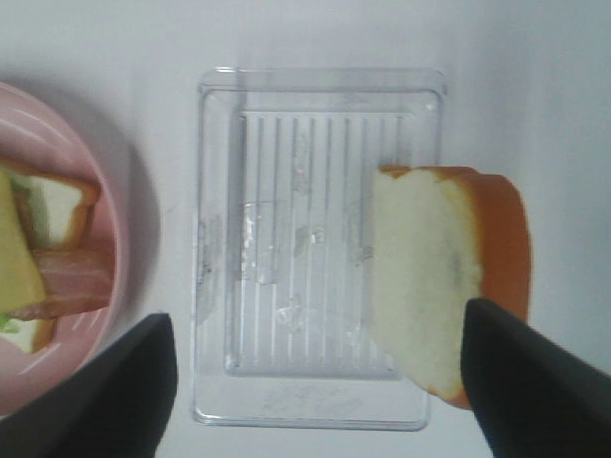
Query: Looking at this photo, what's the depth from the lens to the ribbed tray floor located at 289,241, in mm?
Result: Looks like 324 millimeters.
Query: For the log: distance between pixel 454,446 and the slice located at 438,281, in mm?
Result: I'd say 170 millimeters.
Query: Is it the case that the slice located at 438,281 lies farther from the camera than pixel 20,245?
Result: No
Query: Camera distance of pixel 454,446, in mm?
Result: Looks like 331 millimeters.
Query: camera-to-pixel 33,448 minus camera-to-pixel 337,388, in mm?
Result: Something like -263 millimeters.
